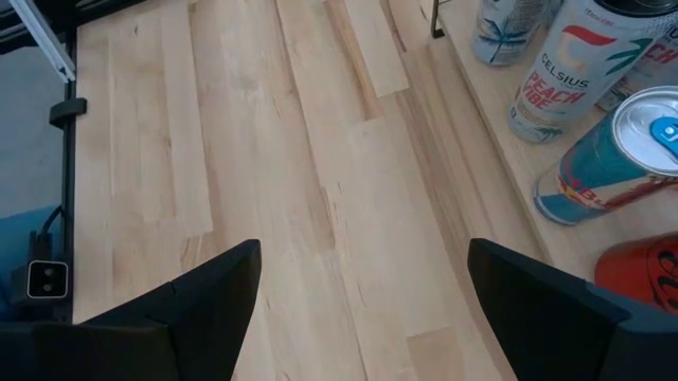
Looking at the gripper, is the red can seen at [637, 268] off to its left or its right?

right

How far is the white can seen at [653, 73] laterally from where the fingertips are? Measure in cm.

23.1 cm to the right

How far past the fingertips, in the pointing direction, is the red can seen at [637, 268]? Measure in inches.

roughly 3.9 in

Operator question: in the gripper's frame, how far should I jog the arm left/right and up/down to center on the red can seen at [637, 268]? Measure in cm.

18.8 cm to the right, then 7.0 cm down

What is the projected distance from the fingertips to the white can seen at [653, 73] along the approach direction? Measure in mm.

roughly 181 mm

